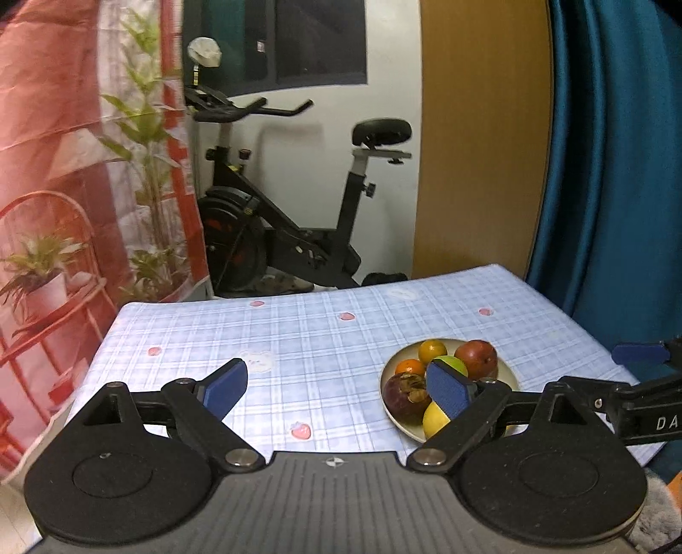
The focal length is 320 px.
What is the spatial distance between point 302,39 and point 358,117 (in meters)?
0.552

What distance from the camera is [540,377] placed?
0.406 metres

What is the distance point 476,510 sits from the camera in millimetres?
41

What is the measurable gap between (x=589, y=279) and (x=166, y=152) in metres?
1.351

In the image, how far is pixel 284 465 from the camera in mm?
57

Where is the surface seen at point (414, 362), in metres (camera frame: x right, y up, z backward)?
(0.106, -0.104, -0.414)

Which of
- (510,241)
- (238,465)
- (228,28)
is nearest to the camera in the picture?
(238,465)

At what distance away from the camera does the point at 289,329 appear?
0.545 m

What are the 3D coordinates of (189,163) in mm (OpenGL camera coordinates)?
(-592, 492, -1116)

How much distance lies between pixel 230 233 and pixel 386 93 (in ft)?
2.975

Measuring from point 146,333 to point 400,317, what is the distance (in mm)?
485

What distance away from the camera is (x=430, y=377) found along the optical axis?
0.134 m

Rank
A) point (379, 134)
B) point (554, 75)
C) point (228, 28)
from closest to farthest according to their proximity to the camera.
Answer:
point (554, 75) < point (379, 134) < point (228, 28)

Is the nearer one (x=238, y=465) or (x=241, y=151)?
(x=238, y=465)

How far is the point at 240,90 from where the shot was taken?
141.0 centimetres

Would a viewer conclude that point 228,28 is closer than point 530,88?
No

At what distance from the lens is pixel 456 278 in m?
0.691

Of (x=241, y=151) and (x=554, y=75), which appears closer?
(x=554, y=75)

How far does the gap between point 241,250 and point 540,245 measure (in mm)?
1171

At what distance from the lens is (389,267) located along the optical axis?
5.073 ft

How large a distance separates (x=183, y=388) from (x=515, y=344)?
53.3 centimetres

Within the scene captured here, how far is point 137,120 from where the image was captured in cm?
81.0

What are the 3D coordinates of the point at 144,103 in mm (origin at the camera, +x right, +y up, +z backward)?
(-662, 627, -814)
